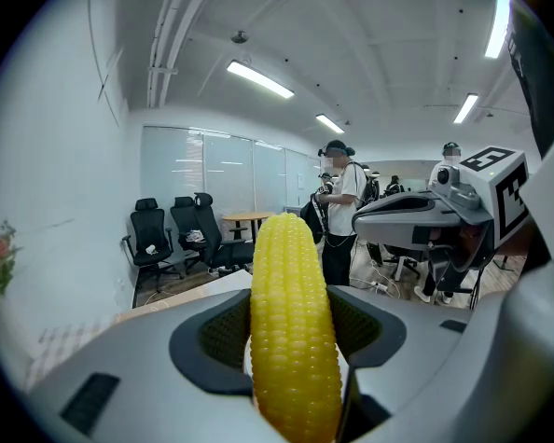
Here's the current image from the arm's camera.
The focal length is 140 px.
Along the viewing direction, how far away is point (260,113)?
A. 9.5 ft
B. 4.4 ft
A
I'm wondering how far point (214,117) is from the round table at (244,218).
A. 6.9 ft
B. 3.7 ft
A
What depth does the camera see the round table at (244,218) at?
A. 7.2 ft
B. 11.3 ft
A
What distance separates point (294,167) from the camera?
A. 34.7 ft
B. 12.9 ft
C. 21.2 ft
B
Tell me if point (371,138) is nearer to the camera than 30 ft.
A. Yes
B. No
A
